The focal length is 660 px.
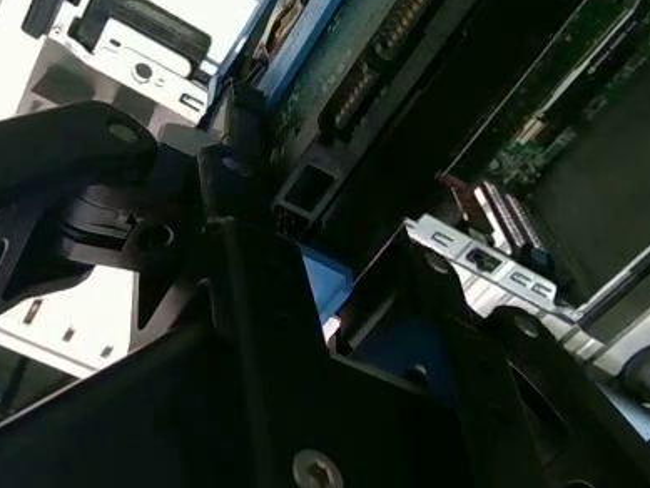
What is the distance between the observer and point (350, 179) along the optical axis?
127 millimetres

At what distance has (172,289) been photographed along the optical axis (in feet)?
0.351

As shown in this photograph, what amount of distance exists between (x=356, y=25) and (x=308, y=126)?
0.022 meters

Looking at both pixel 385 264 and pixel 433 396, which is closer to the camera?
pixel 433 396

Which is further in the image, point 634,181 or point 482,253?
point 634,181

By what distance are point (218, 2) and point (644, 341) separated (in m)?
0.545

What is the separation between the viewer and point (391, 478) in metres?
0.082

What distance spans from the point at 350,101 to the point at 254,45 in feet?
0.286

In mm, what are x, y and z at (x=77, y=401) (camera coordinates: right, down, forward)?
(-26, 17, 70)

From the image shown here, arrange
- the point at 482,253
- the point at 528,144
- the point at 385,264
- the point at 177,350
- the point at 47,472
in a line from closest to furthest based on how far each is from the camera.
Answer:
the point at 47,472 < the point at 177,350 < the point at 385,264 < the point at 482,253 < the point at 528,144

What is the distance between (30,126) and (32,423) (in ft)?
0.169

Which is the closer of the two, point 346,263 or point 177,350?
point 177,350

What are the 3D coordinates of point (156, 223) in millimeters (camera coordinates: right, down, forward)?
(-30, -4, 115)

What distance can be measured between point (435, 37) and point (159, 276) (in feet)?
0.206

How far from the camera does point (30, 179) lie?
90 millimetres

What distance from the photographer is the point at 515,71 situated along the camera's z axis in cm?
11.4

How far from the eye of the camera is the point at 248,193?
0.116 metres

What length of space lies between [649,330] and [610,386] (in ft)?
0.230

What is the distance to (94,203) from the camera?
0.107 metres

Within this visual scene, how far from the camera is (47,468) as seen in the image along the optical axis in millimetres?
62

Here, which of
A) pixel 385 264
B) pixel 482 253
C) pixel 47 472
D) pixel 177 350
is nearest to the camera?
pixel 47 472

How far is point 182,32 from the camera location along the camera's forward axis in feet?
0.961

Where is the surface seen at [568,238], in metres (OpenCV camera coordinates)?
(0.157, -0.005, 0.448)
